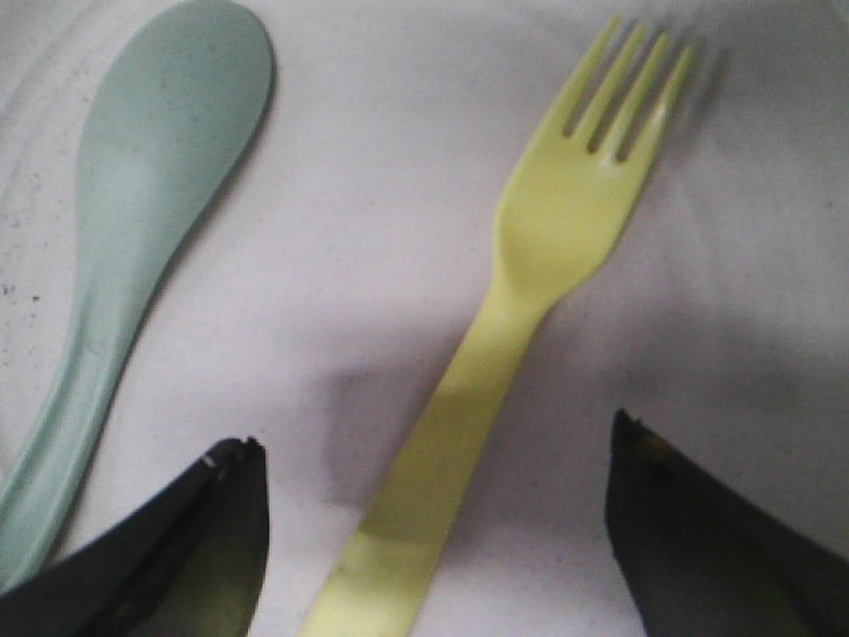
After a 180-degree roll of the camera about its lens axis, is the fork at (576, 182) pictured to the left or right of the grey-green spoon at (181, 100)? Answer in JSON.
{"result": "left"}
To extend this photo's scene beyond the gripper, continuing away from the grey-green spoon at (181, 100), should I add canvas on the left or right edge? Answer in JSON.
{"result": "right"}
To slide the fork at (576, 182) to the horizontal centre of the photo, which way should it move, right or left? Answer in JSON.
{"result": "left"}
